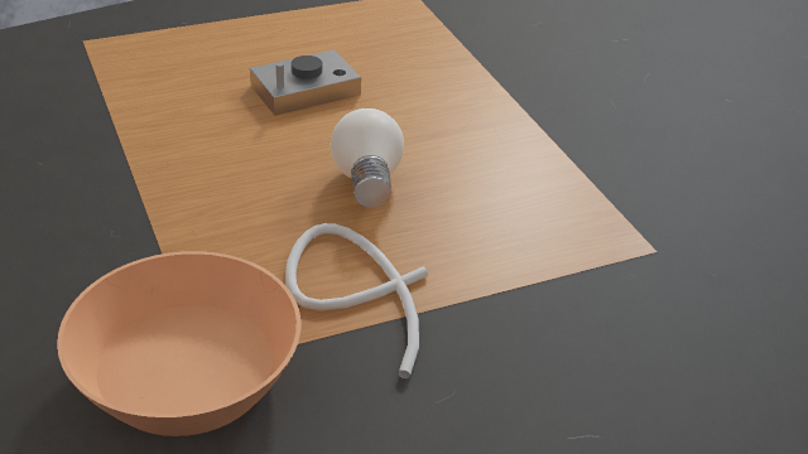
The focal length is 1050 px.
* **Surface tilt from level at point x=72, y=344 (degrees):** 66
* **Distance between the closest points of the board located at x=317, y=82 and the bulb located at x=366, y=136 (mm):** 75
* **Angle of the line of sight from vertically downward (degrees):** 52
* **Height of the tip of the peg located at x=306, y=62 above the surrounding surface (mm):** 7
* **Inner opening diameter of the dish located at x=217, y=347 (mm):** 124
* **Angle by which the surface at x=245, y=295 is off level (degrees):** 62
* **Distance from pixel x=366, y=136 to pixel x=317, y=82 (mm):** 127
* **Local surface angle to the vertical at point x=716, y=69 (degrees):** 90
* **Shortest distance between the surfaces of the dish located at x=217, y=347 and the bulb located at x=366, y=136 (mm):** 102
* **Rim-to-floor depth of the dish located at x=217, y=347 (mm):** 28
